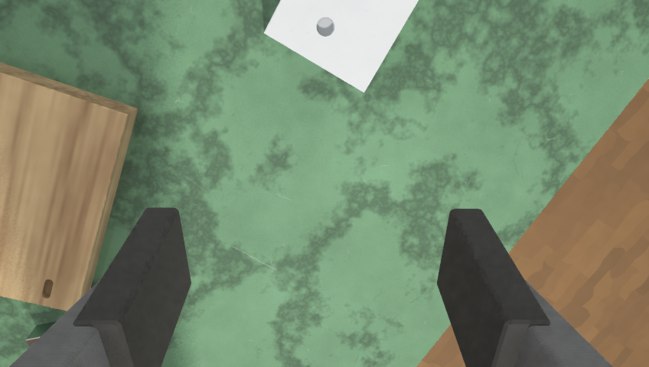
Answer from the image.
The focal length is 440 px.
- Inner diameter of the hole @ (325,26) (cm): 0.9 cm
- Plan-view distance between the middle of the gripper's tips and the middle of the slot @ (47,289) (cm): 17.0 cm
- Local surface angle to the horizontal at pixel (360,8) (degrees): 0 deg
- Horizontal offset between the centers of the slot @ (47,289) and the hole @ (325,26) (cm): 21.9 cm
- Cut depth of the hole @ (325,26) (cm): 0.6 cm
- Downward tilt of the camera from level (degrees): 70 deg
